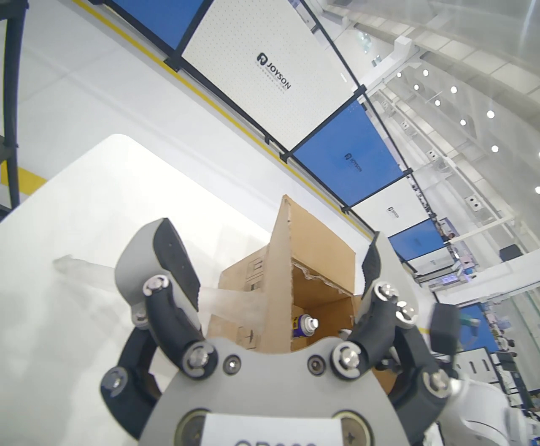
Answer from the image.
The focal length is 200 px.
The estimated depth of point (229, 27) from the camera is 1.5 m.
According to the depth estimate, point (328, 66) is 1.8 m from the camera.
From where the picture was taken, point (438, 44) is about 6.5 m away.
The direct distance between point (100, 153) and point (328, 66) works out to 2.1 m.
